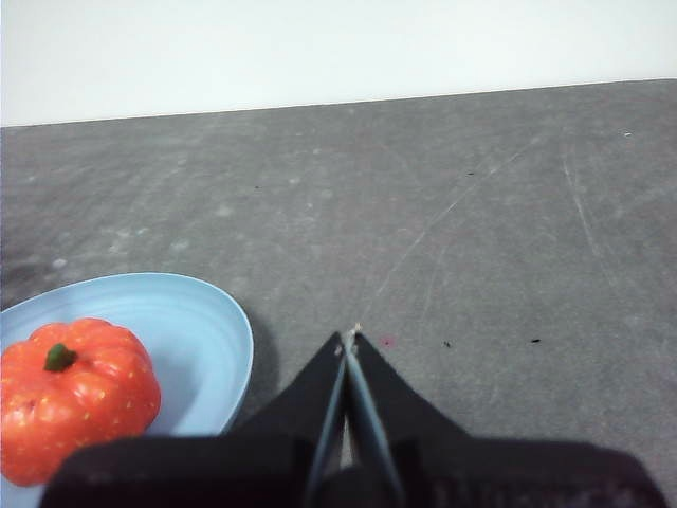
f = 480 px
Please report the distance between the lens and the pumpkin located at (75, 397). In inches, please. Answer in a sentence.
From where the picture was taken, the pumpkin located at (75, 397) is about 8.2 in away.
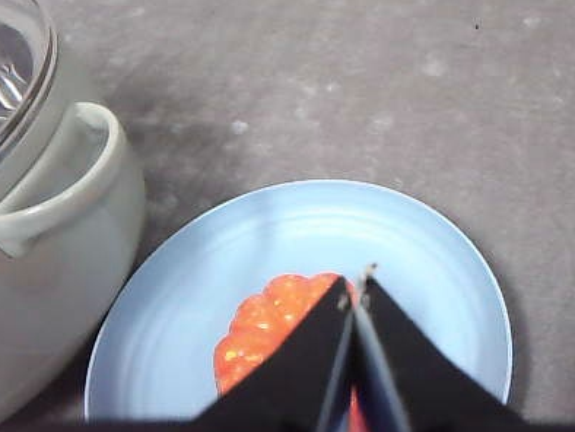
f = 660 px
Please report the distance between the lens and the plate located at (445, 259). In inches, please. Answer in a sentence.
From where the picture was taken, the plate located at (445, 259) is about 13.4 in away.
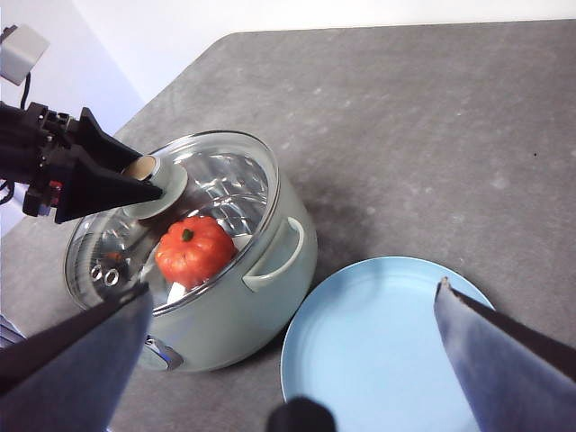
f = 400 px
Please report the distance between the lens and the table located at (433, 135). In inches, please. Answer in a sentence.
From where the picture was taken, the table located at (433, 135) is about 21.4 in away.
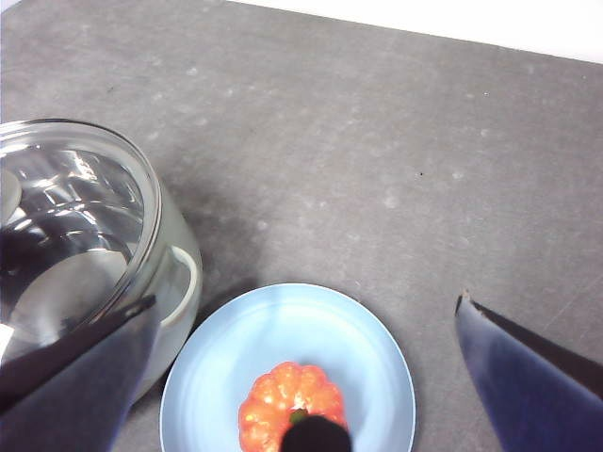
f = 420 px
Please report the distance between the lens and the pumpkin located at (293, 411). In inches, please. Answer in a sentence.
From where the picture was taken, the pumpkin located at (293, 411) is about 11.7 in away.
